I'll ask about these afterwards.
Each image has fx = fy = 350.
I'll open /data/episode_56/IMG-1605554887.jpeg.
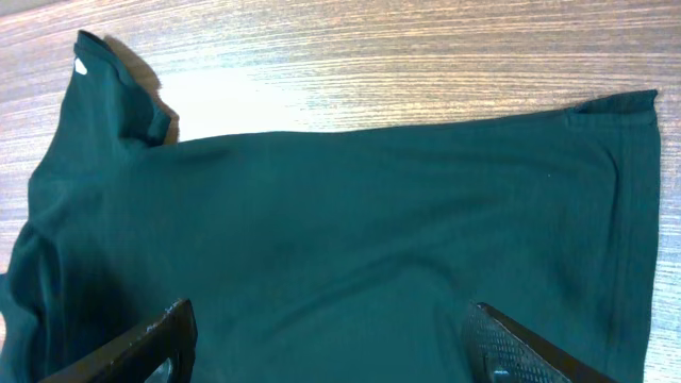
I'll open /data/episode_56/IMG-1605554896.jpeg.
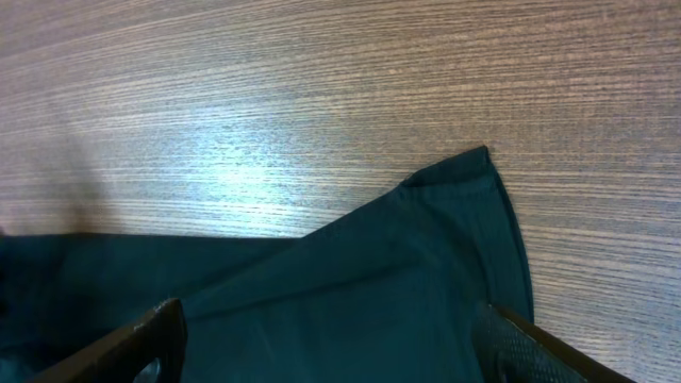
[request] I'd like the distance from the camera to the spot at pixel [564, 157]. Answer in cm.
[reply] around 16.0 centimetres
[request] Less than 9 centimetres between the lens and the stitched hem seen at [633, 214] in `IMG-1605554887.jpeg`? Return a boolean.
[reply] false
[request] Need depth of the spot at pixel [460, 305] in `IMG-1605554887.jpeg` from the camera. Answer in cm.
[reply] around 23.7 centimetres
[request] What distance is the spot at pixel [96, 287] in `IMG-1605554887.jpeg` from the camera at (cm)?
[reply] around 33.2 centimetres
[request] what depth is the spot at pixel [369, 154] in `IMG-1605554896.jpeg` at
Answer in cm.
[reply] around 19.4 centimetres
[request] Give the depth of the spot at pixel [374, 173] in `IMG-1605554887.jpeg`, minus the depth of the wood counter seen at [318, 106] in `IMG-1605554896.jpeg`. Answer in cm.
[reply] 5.2 centimetres
